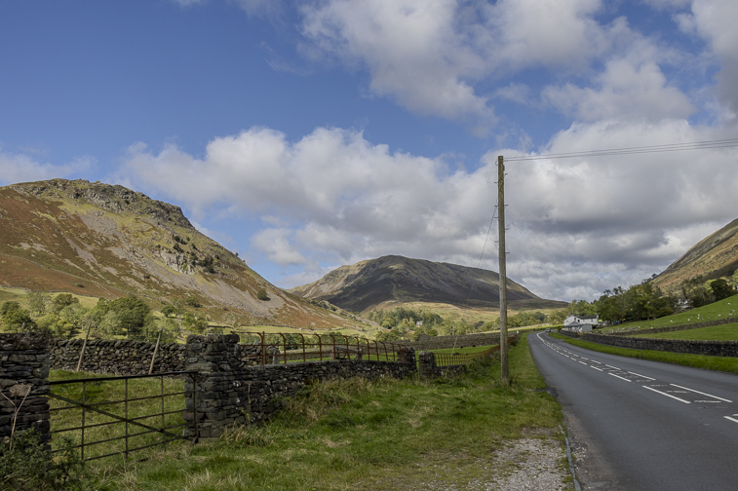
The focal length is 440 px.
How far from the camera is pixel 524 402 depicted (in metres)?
17.7

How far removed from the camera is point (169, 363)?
24.7 metres

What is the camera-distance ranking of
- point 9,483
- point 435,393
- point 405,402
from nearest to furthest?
point 9,483 < point 405,402 < point 435,393

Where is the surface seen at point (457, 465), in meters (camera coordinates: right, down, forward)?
(1.98, 4.92, 9.74)

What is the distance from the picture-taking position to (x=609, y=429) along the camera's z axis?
12254mm

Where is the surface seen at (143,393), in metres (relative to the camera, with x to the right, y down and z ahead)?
(-9.62, 6.32, 18.68)

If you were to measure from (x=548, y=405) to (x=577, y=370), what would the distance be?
18.1 m

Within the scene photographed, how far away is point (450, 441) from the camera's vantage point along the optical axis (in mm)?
12047

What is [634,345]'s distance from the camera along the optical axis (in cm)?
5457

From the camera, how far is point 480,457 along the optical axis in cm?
1038

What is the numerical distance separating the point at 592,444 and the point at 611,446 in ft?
1.63

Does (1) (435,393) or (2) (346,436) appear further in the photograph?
(1) (435,393)

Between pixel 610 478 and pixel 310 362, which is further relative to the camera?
pixel 310 362

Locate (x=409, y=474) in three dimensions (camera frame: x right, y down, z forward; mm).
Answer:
(857, 4806, 9122)

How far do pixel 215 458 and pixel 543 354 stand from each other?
5488 centimetres

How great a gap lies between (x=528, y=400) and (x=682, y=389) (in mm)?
6990

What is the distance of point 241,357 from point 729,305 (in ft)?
305

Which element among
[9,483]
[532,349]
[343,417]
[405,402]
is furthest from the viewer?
[532,349]

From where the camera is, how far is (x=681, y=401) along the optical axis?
1547 cm

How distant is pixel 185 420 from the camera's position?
12.0m

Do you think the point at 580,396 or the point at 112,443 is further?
the point at 580,396

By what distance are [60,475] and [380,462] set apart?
622cm

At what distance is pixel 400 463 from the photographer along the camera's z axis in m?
10.1
